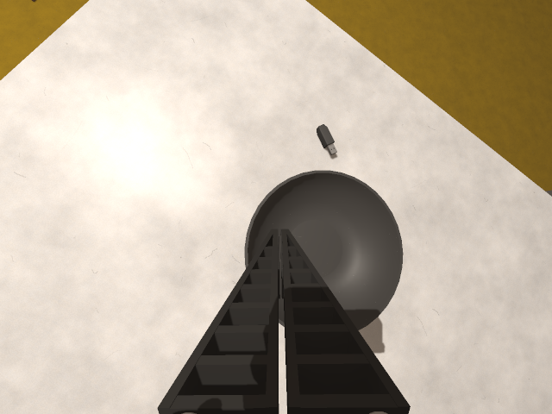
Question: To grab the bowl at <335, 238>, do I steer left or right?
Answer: Right.

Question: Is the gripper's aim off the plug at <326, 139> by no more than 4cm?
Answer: No.

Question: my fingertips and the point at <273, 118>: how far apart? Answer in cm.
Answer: 20.3cm.

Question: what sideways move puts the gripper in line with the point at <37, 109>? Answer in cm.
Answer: Left: 25.6cm.

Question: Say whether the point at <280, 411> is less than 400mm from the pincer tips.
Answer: Yes.

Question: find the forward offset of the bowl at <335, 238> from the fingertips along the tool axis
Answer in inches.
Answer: 5.2in.

